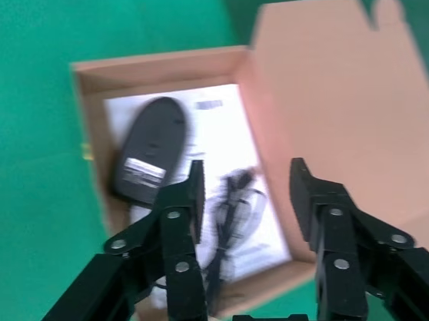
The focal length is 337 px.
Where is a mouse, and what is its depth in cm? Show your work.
Pixel: (149, 151)
Edges: (129, 201), (177, 102)
Span in the image = sqrt((177 - 129)^2 + (201 - 102)^2) = 110 px
True span ≈ 10.6 cm
Distance from the camera = focal length * true span / span in the image = 337 * 10.6 / 110 = 32.5 cm
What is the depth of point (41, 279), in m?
0.272
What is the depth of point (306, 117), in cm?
34.8
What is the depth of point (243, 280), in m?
0.339
